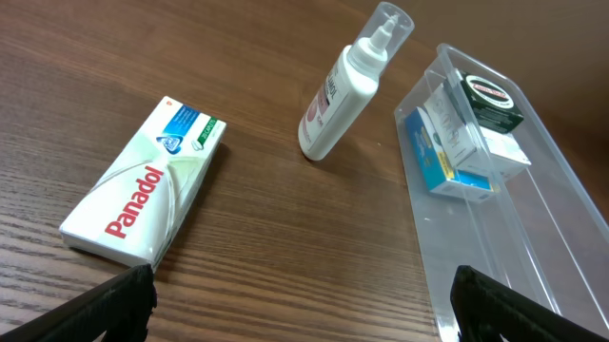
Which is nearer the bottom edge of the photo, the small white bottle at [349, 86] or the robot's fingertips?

the robot's fingertips

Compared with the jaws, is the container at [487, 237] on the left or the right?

right

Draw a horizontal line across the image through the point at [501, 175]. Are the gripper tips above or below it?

below

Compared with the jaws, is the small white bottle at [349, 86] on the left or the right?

right

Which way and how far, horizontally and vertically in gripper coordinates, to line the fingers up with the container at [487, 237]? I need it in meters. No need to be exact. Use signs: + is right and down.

(0.14, 0.07)

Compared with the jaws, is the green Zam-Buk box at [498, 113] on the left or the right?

right

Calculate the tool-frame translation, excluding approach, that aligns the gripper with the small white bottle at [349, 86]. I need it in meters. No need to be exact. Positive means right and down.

(0.03, -0.03)

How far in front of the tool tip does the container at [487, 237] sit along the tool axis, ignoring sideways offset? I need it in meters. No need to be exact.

0.11

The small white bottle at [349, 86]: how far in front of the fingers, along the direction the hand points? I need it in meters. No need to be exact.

0.17

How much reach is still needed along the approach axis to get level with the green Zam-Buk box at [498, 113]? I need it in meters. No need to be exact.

0.24

